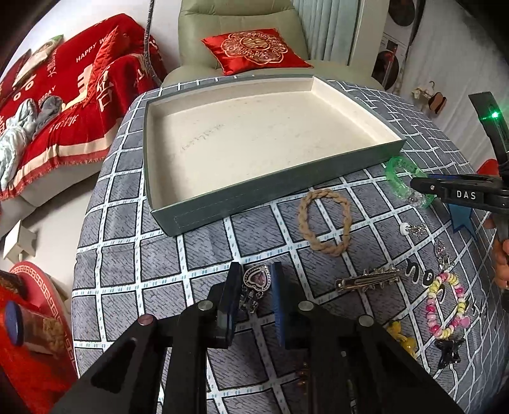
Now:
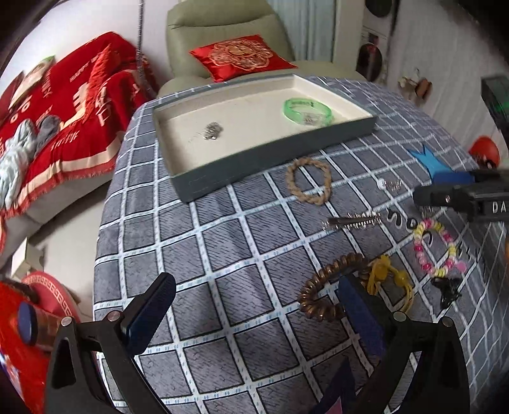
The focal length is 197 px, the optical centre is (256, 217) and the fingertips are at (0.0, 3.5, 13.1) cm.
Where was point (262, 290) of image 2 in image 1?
[257, 360]
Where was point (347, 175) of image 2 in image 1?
[369, 214]
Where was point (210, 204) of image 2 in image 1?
[202, 243]
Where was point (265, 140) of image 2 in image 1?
[276, 166]
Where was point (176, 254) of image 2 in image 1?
[158, 301]
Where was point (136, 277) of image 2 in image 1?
[115, 320]
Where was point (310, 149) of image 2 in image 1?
[330, 176]
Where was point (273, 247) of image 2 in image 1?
[274, 309]
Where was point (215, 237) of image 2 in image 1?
[205, 289]
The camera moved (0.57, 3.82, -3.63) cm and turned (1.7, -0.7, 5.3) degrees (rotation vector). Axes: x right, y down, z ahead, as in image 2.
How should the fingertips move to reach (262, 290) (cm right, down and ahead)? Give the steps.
Same point in image 1: (257, 360)
Lens distortion: too large to triangulate
Depth by eye ≈ 13.1 cm
Right of the camera ≈ 0.4 cm
Down from the camera ≈ 5.1 cm
From the fingertips = (right, down, depth) − fingertips = (0.4, 5.1, 13.1) − (0.0, 3.5, 13.1) = (0.4, 1.6, 0.0) cm
Would closing now pinch that exact spot? maybe
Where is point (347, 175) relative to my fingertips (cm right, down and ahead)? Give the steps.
Same point in image 1: (369, 214)
Lens distortion: too large to triangulate
Depth by eye ≈ 19.4 cm
Right of the camera ≈ 9.9 cm
Down from the camera ≈ -4.6 cm
From the fingertips = (right, down, depth) − fingertips = (9.9, -4.6, 19.4) − (0.0, 3.5, 13.1) = (9.9, -8.1, 6.3) cm
Would closing now pinch that exact spot? no
